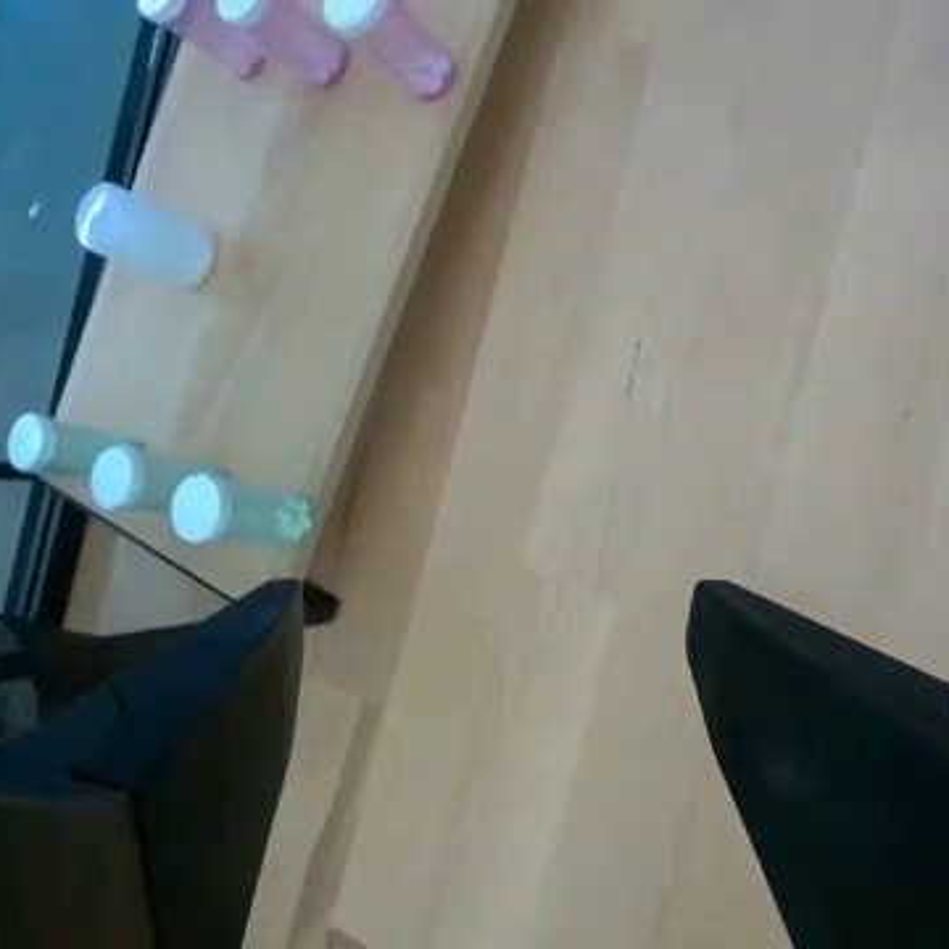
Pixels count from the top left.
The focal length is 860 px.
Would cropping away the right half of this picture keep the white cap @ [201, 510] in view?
Yes

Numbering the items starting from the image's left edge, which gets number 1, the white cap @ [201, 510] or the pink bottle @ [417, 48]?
The white cap

